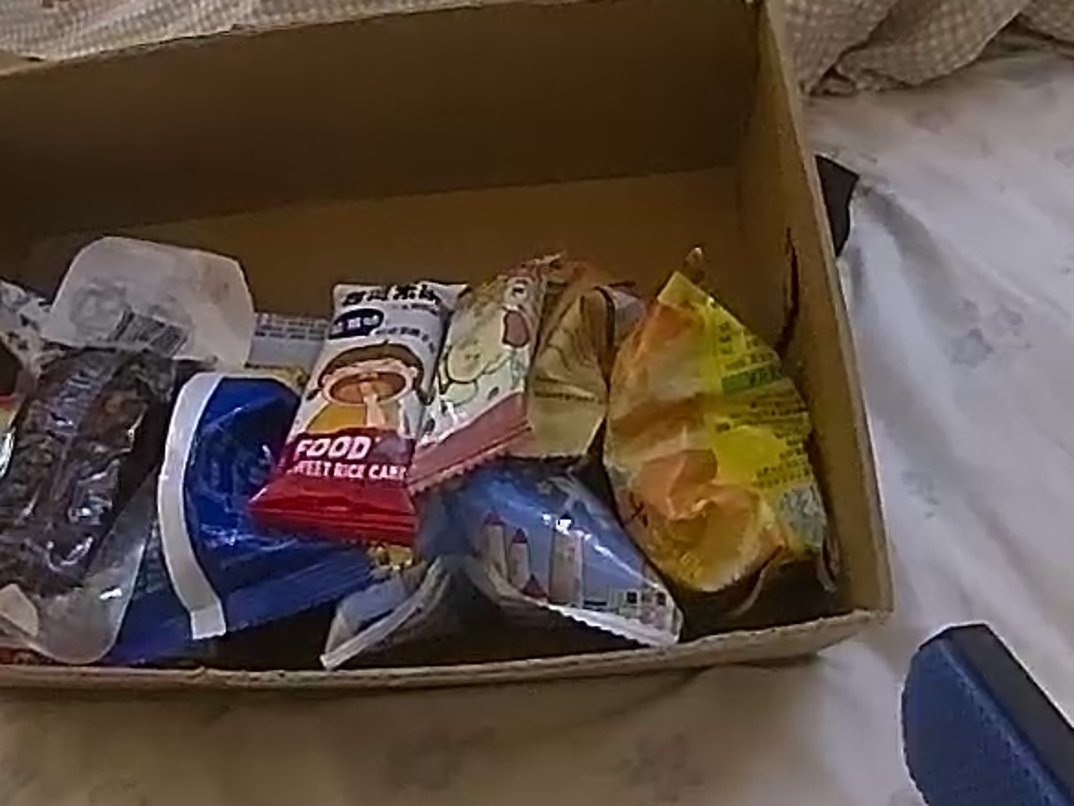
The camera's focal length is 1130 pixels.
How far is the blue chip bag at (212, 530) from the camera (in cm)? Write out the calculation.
Real size ~ 6.4 cm
Edge pixels: (171, 410), (247, 629)
Size in the image = sqrt((247 - 171)**2 + (629 - 410)**2) = 232 px
Depth = focal length * real size / size in the image = 1130 * 6.4 / 232 = 31.2 cm
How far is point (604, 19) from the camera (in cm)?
31.9
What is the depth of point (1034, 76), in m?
0.51
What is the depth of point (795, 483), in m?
0.28
